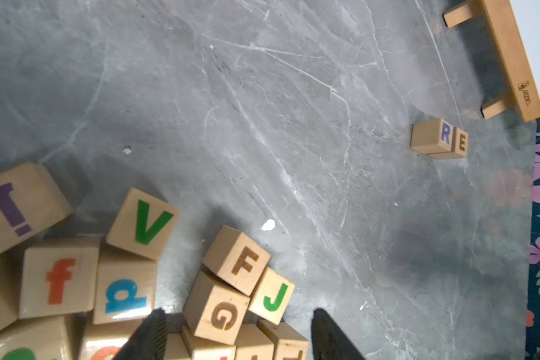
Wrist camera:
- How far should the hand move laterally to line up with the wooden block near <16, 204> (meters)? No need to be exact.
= 0.10 left
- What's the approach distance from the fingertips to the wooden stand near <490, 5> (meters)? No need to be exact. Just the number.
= 0.29
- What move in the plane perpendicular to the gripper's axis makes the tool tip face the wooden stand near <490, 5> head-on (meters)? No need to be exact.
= 0.30 right, then 0.13 up
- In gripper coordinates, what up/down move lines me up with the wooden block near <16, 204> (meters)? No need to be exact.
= 0.03 up
